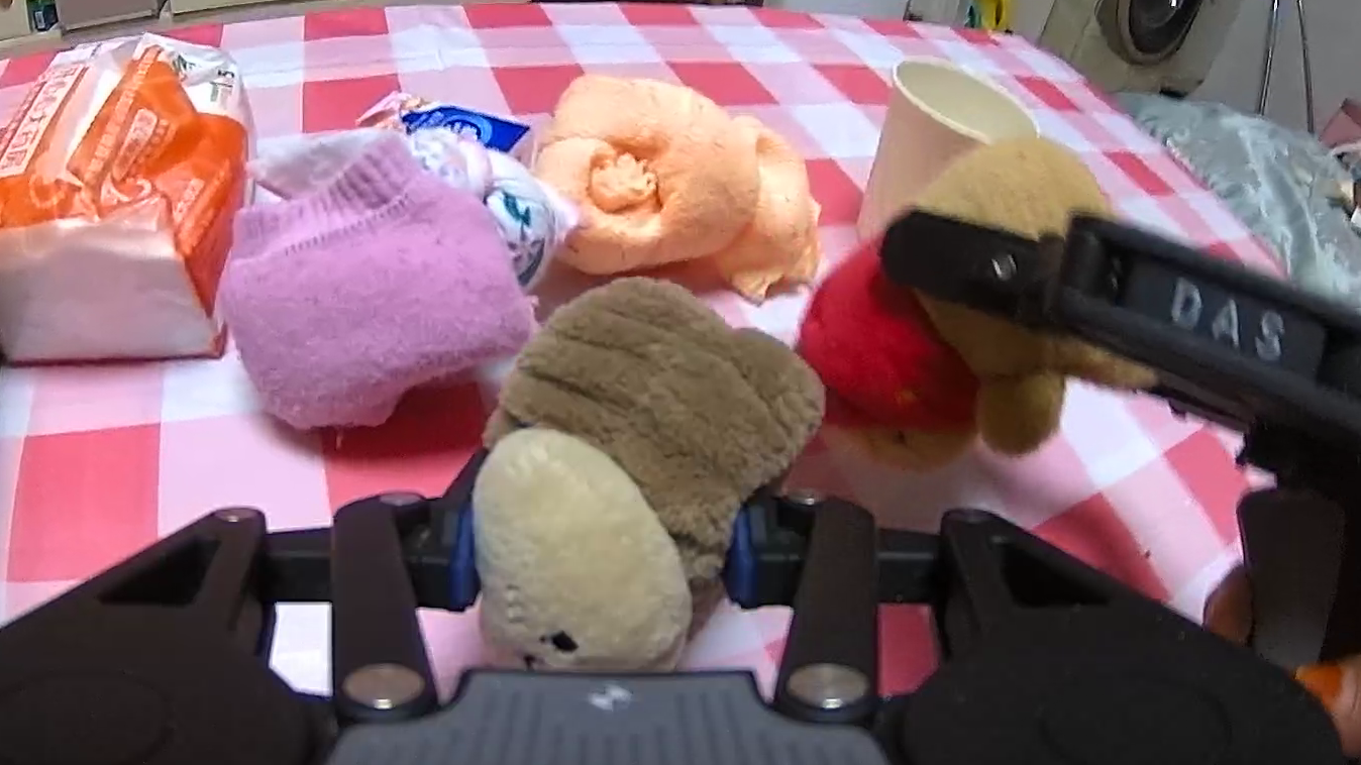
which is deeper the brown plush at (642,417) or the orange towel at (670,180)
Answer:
Looks like the orange towel.
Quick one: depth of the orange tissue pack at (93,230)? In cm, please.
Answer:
Approximately 17.8 cm.
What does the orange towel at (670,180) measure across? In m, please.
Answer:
0.058 m, roughly.
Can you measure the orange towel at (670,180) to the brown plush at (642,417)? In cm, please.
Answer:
Just about 13.1 cm.
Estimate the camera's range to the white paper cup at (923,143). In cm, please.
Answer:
Maybe 26.2 cm.
